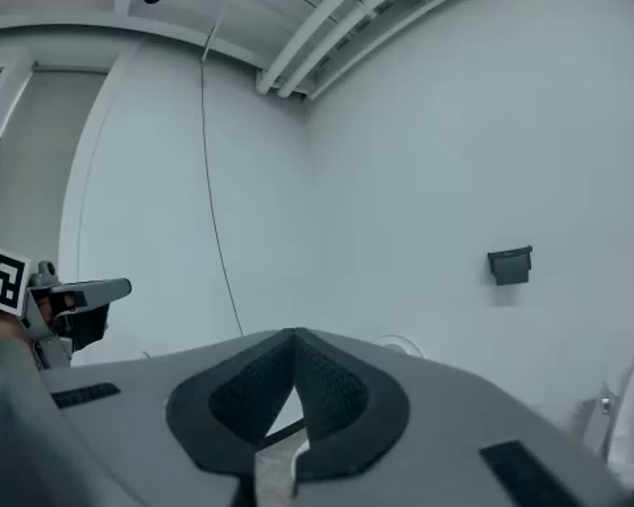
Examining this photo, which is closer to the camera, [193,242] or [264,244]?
[193,242]

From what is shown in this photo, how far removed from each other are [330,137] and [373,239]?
89.0 cm

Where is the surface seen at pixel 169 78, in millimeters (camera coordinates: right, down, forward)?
(-973, -1165, 811)

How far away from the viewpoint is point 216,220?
1018mm

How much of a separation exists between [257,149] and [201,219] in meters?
0.672

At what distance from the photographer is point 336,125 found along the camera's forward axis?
54.09 inches

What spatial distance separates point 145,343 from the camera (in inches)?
27.59

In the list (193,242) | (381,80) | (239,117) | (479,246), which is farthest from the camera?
(239,117)

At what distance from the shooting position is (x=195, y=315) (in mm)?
887

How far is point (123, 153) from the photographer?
666 mm

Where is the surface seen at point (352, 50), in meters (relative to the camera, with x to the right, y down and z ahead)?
(0.354, -1.675, 1.175)

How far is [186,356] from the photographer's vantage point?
7.1 cm

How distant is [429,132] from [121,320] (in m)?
1.789

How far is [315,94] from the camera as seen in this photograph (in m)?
1.426

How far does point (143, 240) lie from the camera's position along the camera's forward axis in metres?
0.742

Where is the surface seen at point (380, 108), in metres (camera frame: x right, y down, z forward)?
(0.440, -0.932, 1.088)

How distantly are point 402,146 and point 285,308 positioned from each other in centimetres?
122.0

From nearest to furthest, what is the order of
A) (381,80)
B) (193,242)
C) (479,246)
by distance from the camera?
(479,246) → (193,242) → (381,80)

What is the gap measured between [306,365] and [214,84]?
5.799ft

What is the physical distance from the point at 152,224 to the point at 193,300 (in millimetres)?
437

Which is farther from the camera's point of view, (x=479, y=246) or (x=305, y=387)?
(x=479, y=246)

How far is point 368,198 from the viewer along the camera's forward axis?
1.230 m
